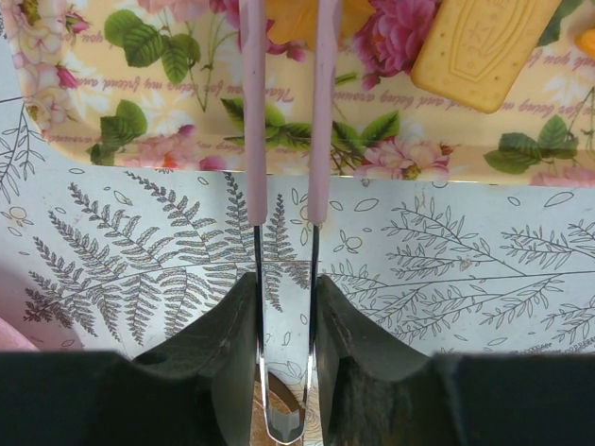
Pulling the floral tray near (127, 63) to centre it in the picture: is the trailing edge its right or left side?
left

Would you be wrong to say the floral tray near (127, 63) is in neither the centre nor the right of the picture?
no

